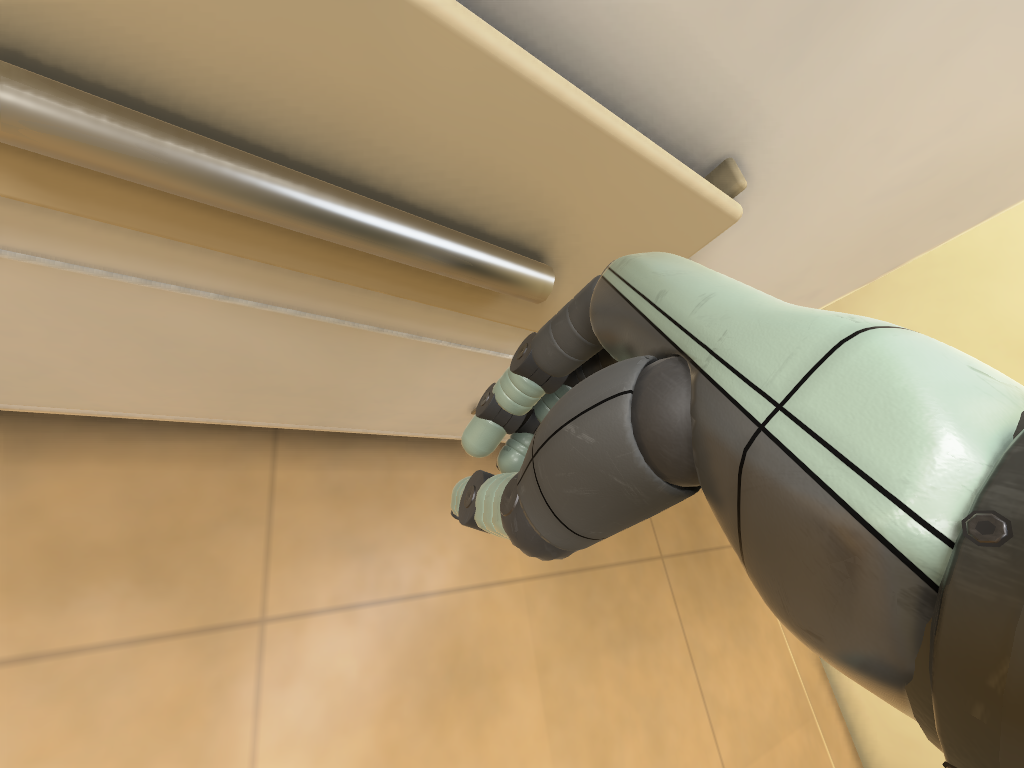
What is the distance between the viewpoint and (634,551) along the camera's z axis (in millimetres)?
717

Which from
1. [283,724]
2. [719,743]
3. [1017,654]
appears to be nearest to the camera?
[1017,654]

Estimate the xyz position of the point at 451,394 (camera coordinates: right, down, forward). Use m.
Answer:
(-0.061, 0.011, 0.444)

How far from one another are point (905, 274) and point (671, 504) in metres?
1.070

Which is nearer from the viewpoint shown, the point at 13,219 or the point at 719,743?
the point at 13,219

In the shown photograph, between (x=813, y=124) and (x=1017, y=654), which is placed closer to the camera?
(x=1017, y=654)

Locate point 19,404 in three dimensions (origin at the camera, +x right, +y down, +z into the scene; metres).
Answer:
(-0.372, 0.015, 0.334)

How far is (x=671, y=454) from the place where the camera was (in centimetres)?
8.8

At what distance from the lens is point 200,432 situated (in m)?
0.441

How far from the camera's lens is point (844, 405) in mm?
63

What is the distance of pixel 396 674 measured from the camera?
446 mm

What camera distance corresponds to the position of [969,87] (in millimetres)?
227

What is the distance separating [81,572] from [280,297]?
292 mm

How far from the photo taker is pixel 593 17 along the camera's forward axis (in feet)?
0.560

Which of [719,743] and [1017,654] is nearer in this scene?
[1017,654]

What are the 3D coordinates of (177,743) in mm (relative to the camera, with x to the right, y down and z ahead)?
(-258, 277, 340)

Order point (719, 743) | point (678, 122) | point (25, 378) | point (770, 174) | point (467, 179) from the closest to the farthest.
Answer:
point (467, 179)
point (678, 122)
point (770, 174)
point (25, 378)
point (719, 743)

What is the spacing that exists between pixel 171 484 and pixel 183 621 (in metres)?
0.120

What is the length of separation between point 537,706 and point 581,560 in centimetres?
19.1

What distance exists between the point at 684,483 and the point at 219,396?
1.304ft

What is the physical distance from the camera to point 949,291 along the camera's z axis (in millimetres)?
798

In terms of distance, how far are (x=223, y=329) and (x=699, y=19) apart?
313mm

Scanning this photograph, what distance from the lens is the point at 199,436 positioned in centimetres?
43.9
